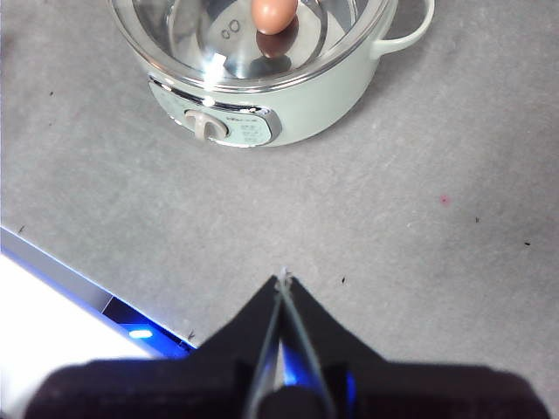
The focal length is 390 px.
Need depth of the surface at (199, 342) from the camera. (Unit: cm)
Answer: Approximately 39.4cm
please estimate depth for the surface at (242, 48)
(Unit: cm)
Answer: Approximately 42.3cm
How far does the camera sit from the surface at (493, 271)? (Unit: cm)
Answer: Approximately 38.9cm
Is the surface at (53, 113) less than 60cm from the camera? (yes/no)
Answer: Yes
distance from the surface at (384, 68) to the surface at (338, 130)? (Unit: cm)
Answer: Approximately 8.8cm
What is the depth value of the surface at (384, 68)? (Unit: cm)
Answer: Approximately 43.7cm
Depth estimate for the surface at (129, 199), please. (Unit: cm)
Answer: Approximately 42.6cm
